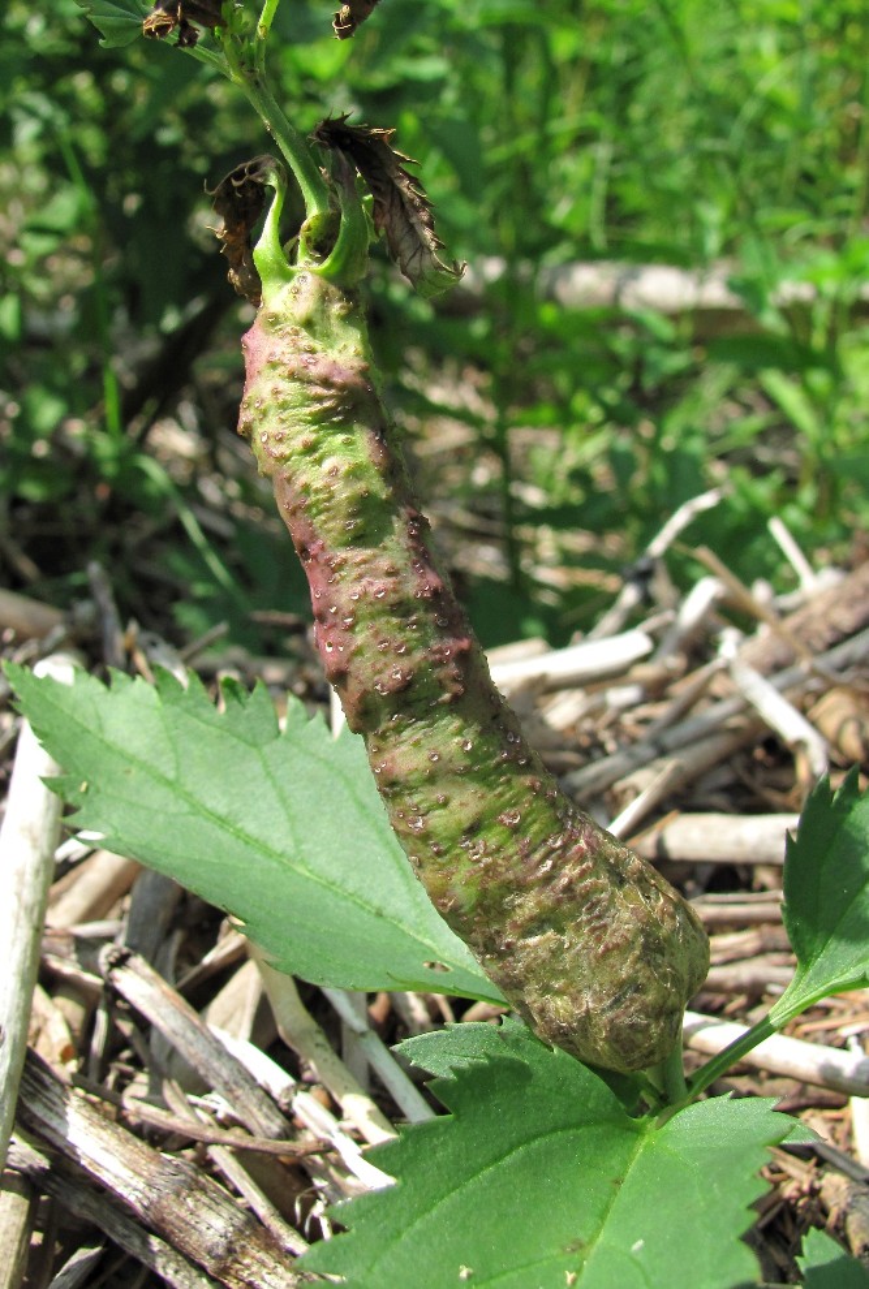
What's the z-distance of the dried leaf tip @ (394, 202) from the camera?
18.0cm
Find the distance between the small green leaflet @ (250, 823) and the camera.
21.4cm
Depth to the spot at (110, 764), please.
22.0cm
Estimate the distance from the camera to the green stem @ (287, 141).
16.9cm
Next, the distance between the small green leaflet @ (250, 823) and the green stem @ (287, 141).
8.1cm
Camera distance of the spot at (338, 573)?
17.7cm
